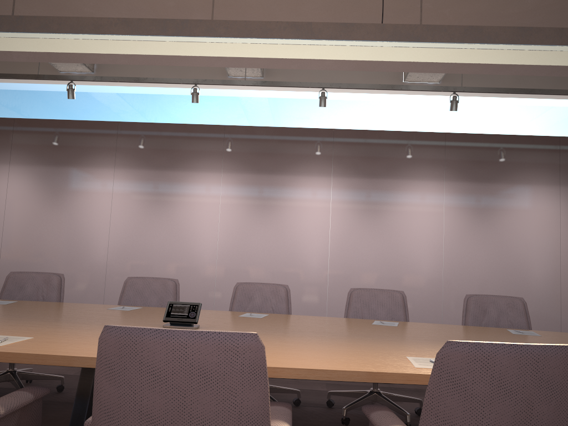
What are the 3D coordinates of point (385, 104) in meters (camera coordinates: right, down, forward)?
(1.51, -1.61, 7.29)

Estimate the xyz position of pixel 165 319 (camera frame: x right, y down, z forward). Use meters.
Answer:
(-0.67, 0.60, 2.76)

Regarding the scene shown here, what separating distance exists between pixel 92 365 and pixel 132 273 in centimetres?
520

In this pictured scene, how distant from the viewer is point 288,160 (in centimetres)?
695

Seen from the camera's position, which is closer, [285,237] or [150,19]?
[150,19]

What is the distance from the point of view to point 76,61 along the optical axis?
5.07m

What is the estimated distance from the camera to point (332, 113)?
24.0 feet

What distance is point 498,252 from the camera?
21.9ft

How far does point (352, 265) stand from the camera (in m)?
6.76

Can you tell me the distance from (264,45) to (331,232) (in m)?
4.21

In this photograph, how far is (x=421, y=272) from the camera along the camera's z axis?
22.0 feet

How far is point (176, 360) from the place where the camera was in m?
1.36

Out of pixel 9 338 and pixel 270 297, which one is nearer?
pixel 9 338

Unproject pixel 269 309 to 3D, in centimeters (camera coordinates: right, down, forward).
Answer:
(-12, 81, 412)

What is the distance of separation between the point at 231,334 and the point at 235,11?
126 inches

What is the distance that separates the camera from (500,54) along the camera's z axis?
9.30 ft

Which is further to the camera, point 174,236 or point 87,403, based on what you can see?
point 174,236

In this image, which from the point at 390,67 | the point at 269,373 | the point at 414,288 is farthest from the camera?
the point at 414,288

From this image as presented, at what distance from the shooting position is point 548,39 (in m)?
2.77

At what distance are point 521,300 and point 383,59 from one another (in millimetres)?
2311

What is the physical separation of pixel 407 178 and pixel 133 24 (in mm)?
4763

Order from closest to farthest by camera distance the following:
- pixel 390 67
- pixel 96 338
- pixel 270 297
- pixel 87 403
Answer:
1. pixel 87 403
2. pixel 96 338
3. pixel 270 297
4. pixel 390 67

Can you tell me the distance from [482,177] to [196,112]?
4.24 m
